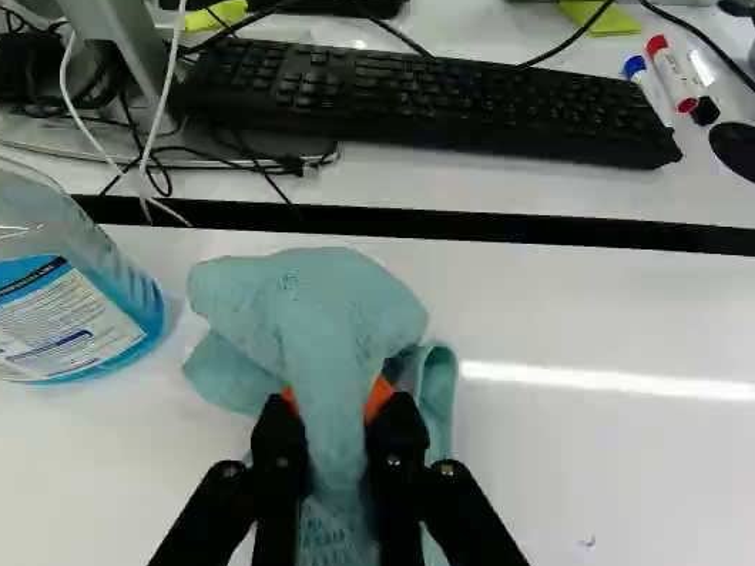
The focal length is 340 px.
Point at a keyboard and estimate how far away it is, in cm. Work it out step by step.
Position in the image: (438, 99)
Opposite edges: (186, 78), (663, 126)
Size in pixels = √((663 - 186)² + (126 - 78)²) = 479 px
Real size ≈ 43.8 cm
Depth = focal length × real size / size in pixels = 340 × 43.8 / 479 = 31.1 cm
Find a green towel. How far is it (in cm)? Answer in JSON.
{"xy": [306, 304], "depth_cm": 12.9}
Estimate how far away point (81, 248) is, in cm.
16.5
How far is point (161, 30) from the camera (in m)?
0.38
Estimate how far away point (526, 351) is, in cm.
24.4
